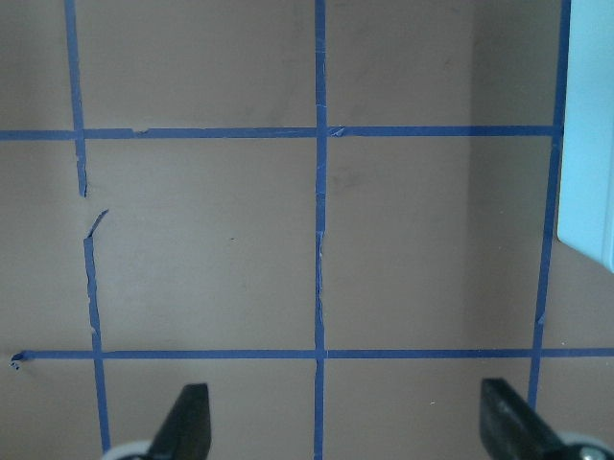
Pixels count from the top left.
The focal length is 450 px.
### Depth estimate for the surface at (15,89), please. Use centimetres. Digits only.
44.2

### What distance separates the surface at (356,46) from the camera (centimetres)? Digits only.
43.4

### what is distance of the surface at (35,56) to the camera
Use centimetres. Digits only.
43.6

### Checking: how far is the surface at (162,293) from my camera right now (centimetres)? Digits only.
48.2

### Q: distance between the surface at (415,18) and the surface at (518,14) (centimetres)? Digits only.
9.9

